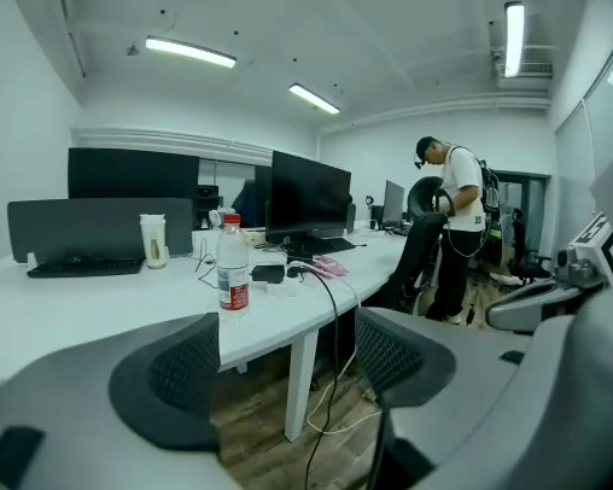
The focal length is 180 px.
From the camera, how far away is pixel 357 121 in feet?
11.392

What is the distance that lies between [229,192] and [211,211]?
2.571 metres

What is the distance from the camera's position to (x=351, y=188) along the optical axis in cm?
394.5

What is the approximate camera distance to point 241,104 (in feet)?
9.267

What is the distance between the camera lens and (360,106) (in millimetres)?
3467

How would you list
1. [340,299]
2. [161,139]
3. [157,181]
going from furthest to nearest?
[161,139] → [157,181] → [340,299]

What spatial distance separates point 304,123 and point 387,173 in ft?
7.653

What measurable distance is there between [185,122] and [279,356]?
3576 mm

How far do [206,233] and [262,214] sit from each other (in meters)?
0.426

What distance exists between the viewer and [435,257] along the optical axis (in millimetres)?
2683

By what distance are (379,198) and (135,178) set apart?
3806mm

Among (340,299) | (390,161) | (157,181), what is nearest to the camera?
(340,299)

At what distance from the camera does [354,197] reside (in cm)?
392.8

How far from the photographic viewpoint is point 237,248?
1.058 ft

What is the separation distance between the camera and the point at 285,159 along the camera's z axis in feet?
2.379

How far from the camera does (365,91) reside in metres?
2.931

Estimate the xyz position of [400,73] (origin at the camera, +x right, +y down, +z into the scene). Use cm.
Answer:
(173.0, -292.9, 222.1)

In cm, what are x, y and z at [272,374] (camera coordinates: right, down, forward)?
(-19.2, 79.5, 98.7)

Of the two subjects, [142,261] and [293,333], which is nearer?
[293,333]

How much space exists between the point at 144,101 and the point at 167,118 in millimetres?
503

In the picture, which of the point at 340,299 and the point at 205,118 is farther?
the point at 205,118

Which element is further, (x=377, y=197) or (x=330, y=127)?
(x=330, y=127)

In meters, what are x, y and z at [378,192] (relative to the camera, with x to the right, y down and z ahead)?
(1.492, -1.056, 3.561)
